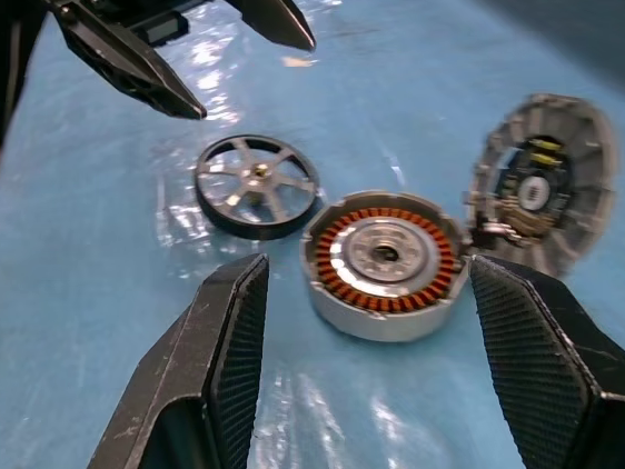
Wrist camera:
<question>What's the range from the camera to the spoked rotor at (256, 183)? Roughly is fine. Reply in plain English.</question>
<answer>Close to 30 cm.</answer>
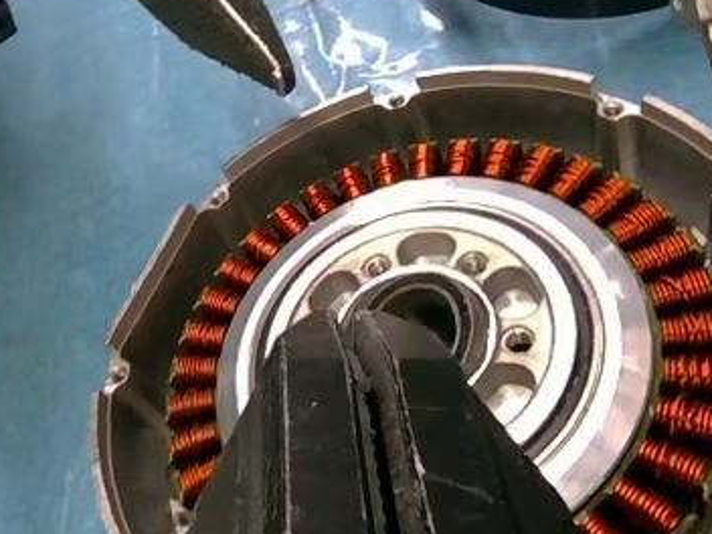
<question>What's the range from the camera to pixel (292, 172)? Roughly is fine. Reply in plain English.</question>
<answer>Close to 14 cm.</answer>
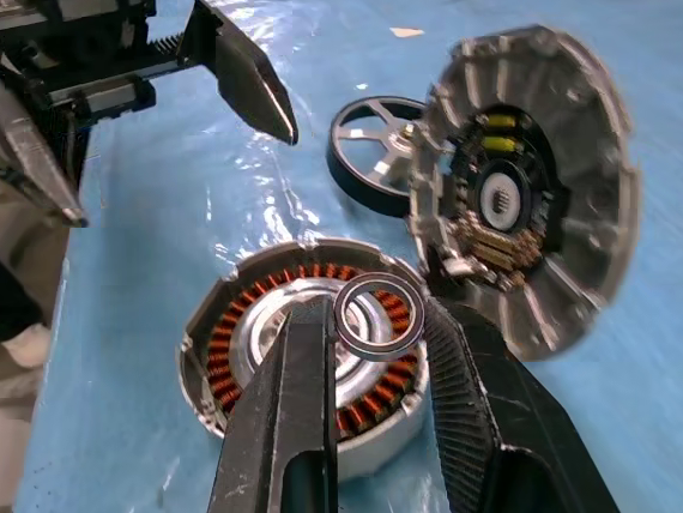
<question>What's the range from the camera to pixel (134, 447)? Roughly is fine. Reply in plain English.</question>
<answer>Close to 19 cm.</answer>
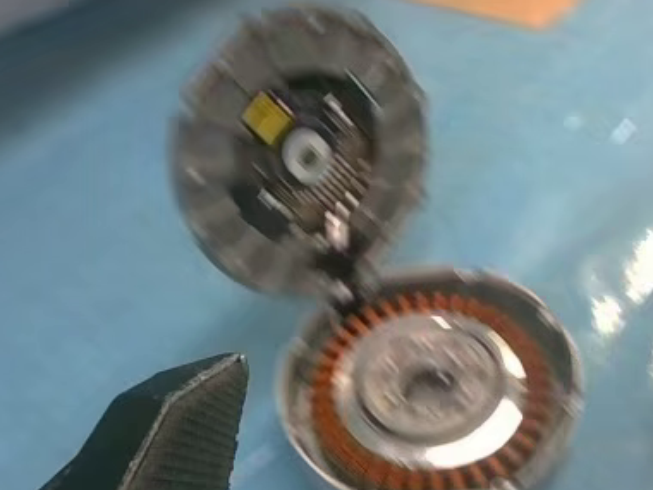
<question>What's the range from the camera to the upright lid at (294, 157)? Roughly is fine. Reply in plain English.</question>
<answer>Close to 19 cm.</answer>
